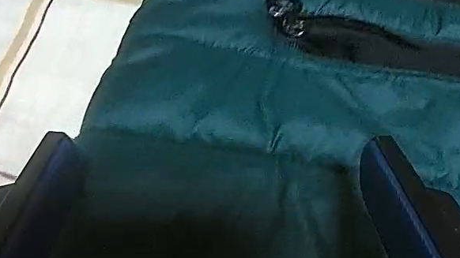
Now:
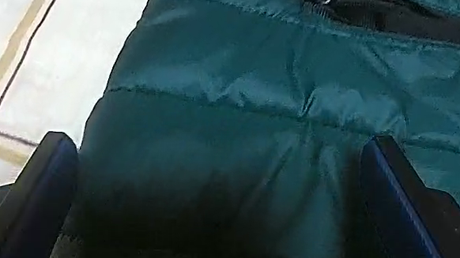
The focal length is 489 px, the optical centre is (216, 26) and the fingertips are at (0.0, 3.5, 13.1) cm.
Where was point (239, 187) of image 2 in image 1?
[209, 223]
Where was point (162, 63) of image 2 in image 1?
[135, 102]
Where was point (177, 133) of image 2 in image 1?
[148, 172]
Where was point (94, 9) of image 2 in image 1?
[74, 44]
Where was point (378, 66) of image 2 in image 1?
[348, 99]
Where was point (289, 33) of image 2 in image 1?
[260, 68]
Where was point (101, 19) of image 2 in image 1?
[80, 54]
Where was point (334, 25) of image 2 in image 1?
[306, 58]
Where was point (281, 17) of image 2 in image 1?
[252, 52]
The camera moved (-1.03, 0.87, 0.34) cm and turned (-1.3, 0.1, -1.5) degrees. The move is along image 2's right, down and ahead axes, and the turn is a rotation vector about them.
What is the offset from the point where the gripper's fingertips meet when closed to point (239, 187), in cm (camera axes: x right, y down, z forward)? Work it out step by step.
Same point in image 1: (209, 223)
Lens distortion: large, but it mostly cancels out here
Corrected for the turn = (209, 223) rotated by (1.3, -0.1, 1.5) degrees = (203, 210)
Shift in x = 203 − 239 = -36 px
Pixels from centre = 203 − 216 = -13 px
Depth = (focal length × move right − pixels from centre × move ahead) ÷ shift = (489 × (-1.03) − (-13) × 0.34) ÷ (-36) = (-503.67 − (-4.42)) ÷ (-36) = -499.25 ÷ (-36) = 13.9 cm
Right of the camera ≈ 0.7 cm
Down from the camera ≈ 4.8 cm
Offset = (right, down, depth) − fingertips = (0.7, 4.8, 13.9) − (0.0, 3.5, 13.1) = (0.7, 1.3, 0.8) cm
Would the fingertips close on that exact spot? maybe
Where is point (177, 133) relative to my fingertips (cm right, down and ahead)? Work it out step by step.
Same point in image 1: (148, 172)
Lens distortion: too large to triangulate
Depth by eye ≈ 13.8 cm
Right of the camera = (x − centre x) × depth ÷ focal length = (177 − 216) × 13.8 ÷ 489 = -1.1 cm
Down from the camera = (y − centre y) × depth ÷ focal length = (133 − 26) × 13.8 ÷ 489 = 3.0 cm
Offset = (right, down, depth) − fingertips = (-1.1, 3.0, 13.8) − (0.0, 3.5, 13.1) = (-1.1, -0.5, 0.7) cm
Would the fingertips close on that exact spot? maybe
